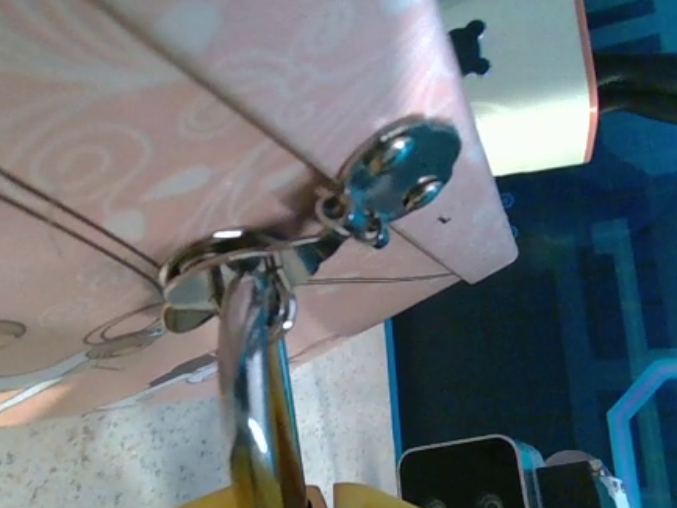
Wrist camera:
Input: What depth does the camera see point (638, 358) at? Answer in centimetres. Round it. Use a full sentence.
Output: From where the picture was taken, point (638, 358) is about 61 cm away.
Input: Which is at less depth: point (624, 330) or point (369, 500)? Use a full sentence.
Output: In this photo, of point (624, 330) and point (369, 500), the one closer to the camera is point (369, 500).
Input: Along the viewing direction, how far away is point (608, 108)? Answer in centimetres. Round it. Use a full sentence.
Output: Measured from the camera, point (608, 108) is 53 cm away.
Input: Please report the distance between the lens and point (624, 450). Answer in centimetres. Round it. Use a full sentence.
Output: Point (624, 450) has a depth from the camera of 59 cm.
